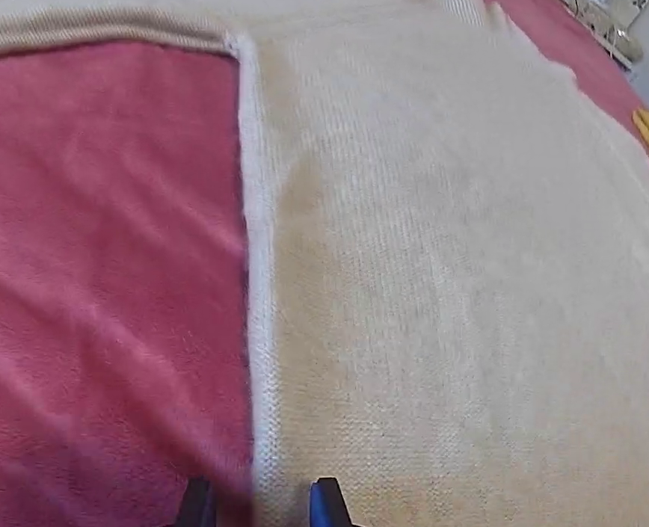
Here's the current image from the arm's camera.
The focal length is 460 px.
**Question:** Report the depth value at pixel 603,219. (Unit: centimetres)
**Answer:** 26.9 centimetres.

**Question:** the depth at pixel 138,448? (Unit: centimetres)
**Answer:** 11.0 centimetres.

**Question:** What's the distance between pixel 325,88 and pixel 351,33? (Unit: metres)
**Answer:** 0.095 metres.

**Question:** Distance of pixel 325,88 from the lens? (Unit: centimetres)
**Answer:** 21.8 centimetres.

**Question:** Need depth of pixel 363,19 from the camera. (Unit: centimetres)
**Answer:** 30.5 centimetres.

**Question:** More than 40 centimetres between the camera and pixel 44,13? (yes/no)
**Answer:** No.

